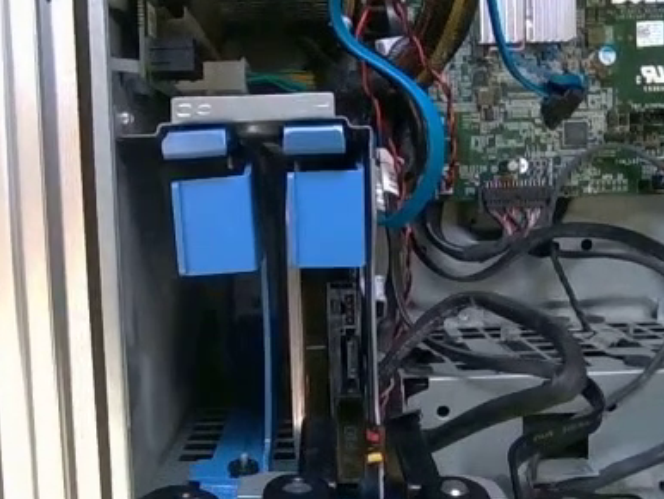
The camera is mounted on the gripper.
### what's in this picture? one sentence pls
The inside of an open computer case, with blue plastic tabs on a drive bay, black and blue cables, and a green circuit board at the top right.

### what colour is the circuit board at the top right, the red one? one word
Green

### Need depth of the point at pixel column 327, row 215 from the camera. I need it in cm. Just the number.
18.5

### What's the distance to the spot at pixel column 276, row 200 from the camera position? I need it in cm. Just the number.
19.9

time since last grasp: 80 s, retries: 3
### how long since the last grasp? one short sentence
It's been 80 s since the last grasp.

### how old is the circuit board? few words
Can't tell from a photo.

